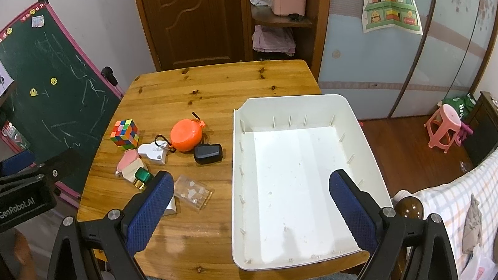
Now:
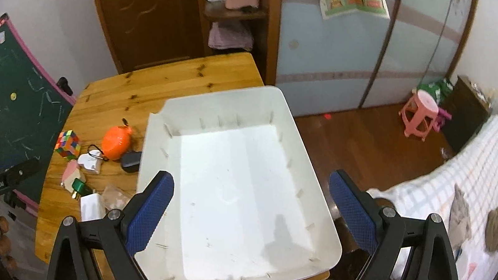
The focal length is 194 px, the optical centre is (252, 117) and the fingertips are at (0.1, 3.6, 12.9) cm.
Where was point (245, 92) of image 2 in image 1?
[314, 97]
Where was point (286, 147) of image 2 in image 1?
[346, 146]
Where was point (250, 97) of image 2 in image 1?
[318, 102]
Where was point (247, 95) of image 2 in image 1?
[315, 100]
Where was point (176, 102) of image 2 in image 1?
[253, 102]
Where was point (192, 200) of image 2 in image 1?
[269, 190]
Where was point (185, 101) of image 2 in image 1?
[261, 101]
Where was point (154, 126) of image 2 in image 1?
[236, 121]
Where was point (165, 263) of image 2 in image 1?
[243, 248]
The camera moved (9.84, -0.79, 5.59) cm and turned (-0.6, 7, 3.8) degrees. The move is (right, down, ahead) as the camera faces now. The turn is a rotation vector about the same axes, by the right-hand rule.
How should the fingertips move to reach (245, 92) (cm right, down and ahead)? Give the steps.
Same point in image 1: (314, 97)
Lens distortion: too large to triangulate
Estimated depth ≈ 34.5 cm
Right of the camera = (x - centre x) × depth / focal length = (245 - 252) × 34.5 / 194 = -1.2 cm
Down from the camera = (y - centre y) × depth / focal length = (92 - 117) × 34.5 / 194 = -4.4 cm
From the fingertips = (right, down, depth) - fingertips = (-1.2, -4.4, 34.5) - (0.1, 3.6, 12.9) = (-1.3, -8.0, 21.6) cm
Would closing now pinch that exact spot? no
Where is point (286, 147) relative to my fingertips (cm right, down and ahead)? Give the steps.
Same point in image 1: (346, 146)
Lens distortion: too large to triangulate
Estimated depth ≈ 33.6 cm
Right of the camera ≈ 6.1 cm
Down from the camera ≈ 5.4 cm
From the fingertips = (right, down, depth) - fingertips = (6.1, 5.4, 33.6) - (0.1, 3.6, 12.9) = (6.0, 1.8, 20.7) cm
Would closing now pinch that exact spot? no
